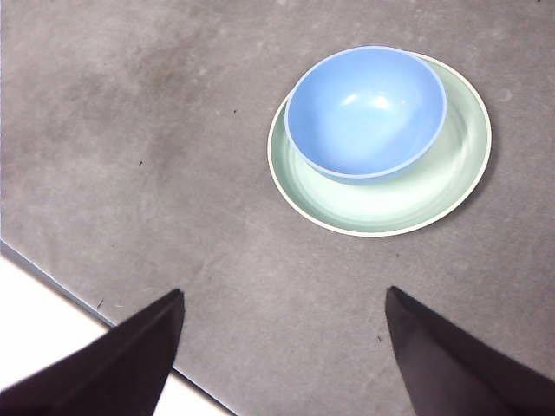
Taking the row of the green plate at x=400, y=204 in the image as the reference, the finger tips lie below it.
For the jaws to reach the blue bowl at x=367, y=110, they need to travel 8.6 cm right, 1.8 cm up and 31.2 cm forward.
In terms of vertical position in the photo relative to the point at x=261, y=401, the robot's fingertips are further up.
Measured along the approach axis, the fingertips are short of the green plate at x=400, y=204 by 22.9 cm.
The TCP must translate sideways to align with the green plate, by 10.5 cm right.
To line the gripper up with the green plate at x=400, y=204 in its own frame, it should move 10.5 cm right and 5.5 cm down.
